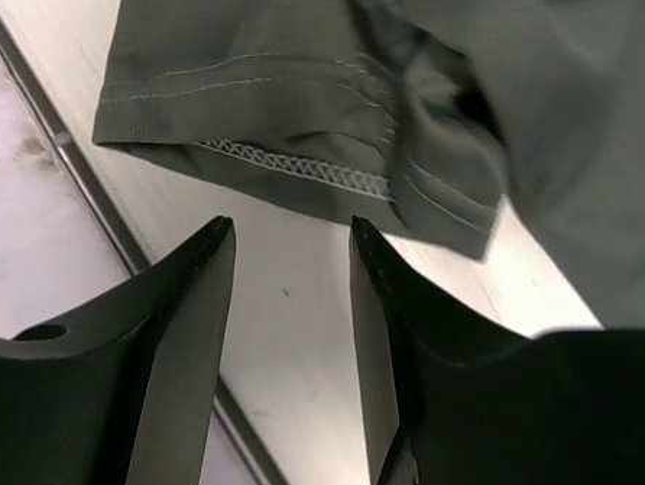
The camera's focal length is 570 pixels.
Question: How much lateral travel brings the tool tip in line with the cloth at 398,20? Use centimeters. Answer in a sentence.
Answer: Taken left-right from the claw, the cloth is located 2.8 centimeters right.

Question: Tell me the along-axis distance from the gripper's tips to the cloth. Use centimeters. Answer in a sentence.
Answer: Counting only the direction the gripper points, the cloth is ahead of the jaw tips by 4.2 centimeters.

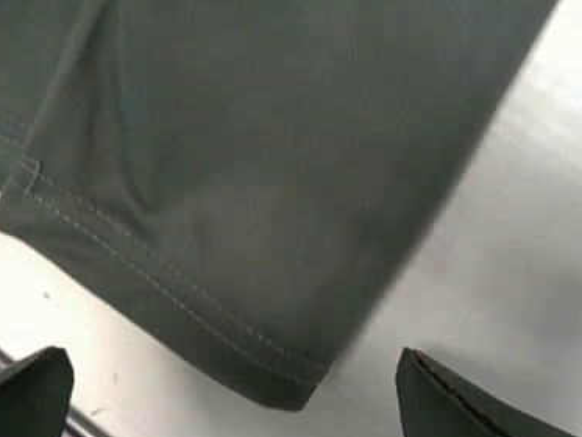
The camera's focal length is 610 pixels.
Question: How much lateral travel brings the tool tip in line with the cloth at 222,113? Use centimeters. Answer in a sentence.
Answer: Taken left-right from the claw, the cloth at 222,113 is located 0.4 centimeters left.

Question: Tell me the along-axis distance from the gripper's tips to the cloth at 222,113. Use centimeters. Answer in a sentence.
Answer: Counting only the direction the gripper points, the cloth at 222,113 is ahead of the jaw tips by 6.1 centimeters.

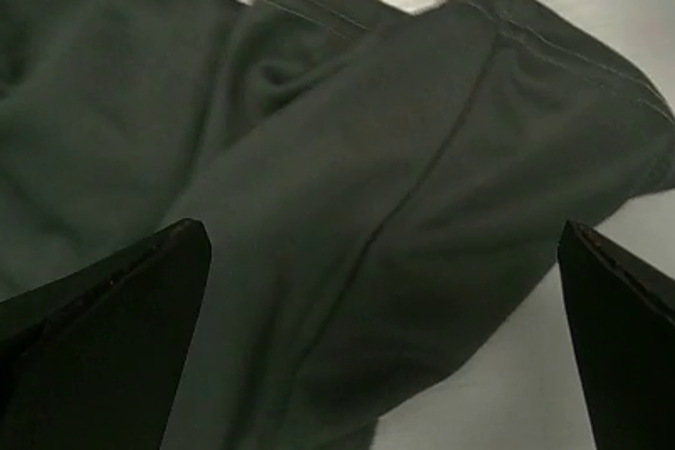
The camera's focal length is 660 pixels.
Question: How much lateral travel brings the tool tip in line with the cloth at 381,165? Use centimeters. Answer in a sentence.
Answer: Taken left-right from the claw, the cloth is located 0.3 centimeters left.

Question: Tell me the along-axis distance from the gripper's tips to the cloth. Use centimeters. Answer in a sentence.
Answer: Counting only the direction the gripper points, the cloth is ahead of the jaw tips by 5.3 centimeters.

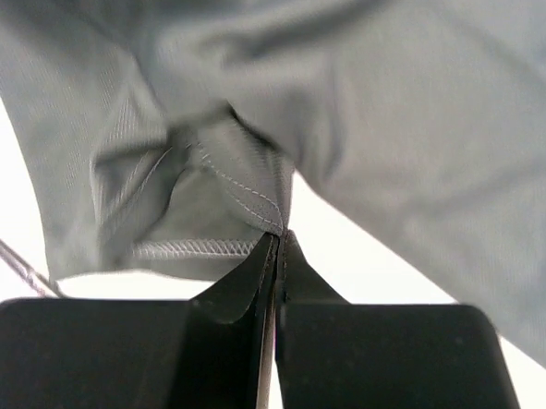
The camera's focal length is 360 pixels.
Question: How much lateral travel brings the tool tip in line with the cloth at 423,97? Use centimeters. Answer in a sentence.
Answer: Taken left-right from the claw, the cloth is located 6.0 centimeters right.

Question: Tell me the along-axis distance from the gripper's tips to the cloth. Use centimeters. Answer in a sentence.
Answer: Counting only the direction the gripper points, the cloth is ahead of the jaw tips by 5.0 centimeters.

